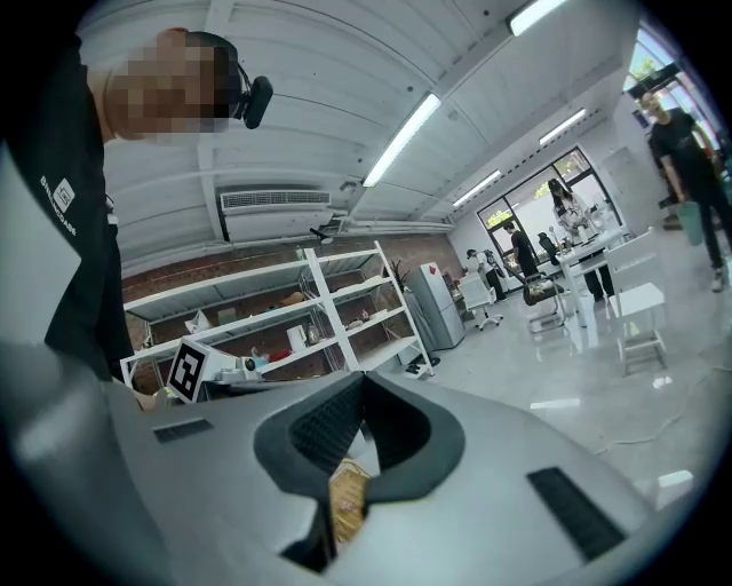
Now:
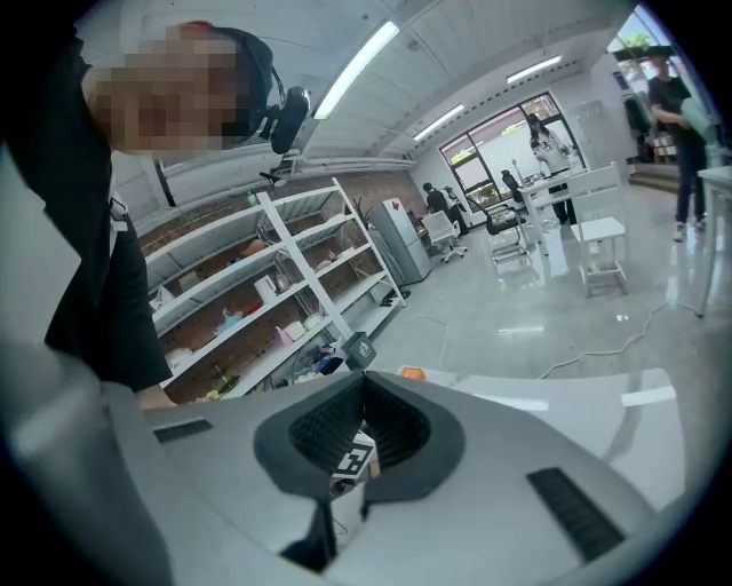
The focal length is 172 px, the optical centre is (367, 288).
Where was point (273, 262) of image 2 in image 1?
[309, 312]
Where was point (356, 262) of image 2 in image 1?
[388, 323]
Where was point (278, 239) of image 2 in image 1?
[317, 293]
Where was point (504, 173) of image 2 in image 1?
[541, 236]
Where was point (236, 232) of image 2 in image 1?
[279, 279]
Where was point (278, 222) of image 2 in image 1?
[319, 277]
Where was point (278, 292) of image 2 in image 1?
[308, 343]
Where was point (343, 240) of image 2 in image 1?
[378, 299]
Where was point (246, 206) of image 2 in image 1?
[293, 258]
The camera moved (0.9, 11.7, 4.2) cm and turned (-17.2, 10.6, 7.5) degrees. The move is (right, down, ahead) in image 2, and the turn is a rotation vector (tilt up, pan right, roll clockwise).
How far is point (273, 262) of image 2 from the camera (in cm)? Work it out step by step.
Match in image 1: (309, 312)
Lens distortion: small
Without the rotation = (309, 312) rotated by (17.2, -10.6, -7.5) degrees = (271, 270)
Shift in y = 270 − 262 = 8 px, too small to triangulate
Depth by eye ≈ 192.0 cm
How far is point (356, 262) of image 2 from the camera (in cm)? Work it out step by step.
Match in image 1: (388, 323)
Lens distortion: small
Without the rotation = (388, 323) rotated by (17.2, -10.6, -7.5) degrees = (357, 270)
Shift in y = 270 − 262 = 8 px, too small to triangulate
Depth by eye ≈ 277.8 cm
